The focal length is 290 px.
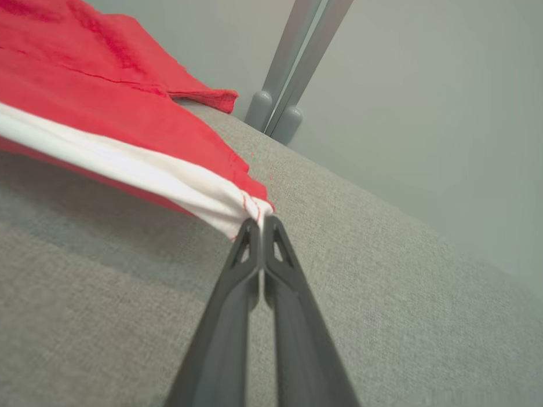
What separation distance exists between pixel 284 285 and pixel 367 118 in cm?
52.2

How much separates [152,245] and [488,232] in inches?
27.30

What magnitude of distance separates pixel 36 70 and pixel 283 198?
223 mm

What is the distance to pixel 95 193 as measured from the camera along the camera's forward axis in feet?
0.595

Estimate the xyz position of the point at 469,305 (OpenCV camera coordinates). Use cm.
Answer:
(18.3, 9.4, 27.2)

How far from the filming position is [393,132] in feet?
1.765

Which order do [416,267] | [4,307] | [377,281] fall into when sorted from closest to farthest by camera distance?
[4,307] < [377,281] < [416,267]

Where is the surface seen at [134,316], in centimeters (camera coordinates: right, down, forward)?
(-7.6, 6.3, 15.3)

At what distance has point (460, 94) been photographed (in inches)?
18.05

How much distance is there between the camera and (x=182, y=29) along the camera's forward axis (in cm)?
51.5

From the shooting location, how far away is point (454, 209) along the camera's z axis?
612mm

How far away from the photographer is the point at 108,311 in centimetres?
14.9

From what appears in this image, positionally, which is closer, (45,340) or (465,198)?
(45,340)

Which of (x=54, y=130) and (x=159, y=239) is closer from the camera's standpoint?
(x=54, y=130)

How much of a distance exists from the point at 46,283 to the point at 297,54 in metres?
0.492

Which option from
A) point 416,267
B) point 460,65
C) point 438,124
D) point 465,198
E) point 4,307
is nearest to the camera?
point 4,307

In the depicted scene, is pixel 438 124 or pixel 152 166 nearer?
pixel 152 166

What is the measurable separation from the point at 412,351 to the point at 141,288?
197mm

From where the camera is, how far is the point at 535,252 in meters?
0.617

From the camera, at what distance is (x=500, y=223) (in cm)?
59.7

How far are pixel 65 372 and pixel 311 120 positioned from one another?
542 millimetres

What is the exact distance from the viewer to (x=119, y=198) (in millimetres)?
185

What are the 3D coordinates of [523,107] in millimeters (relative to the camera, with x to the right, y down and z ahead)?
(382, -145, 443)
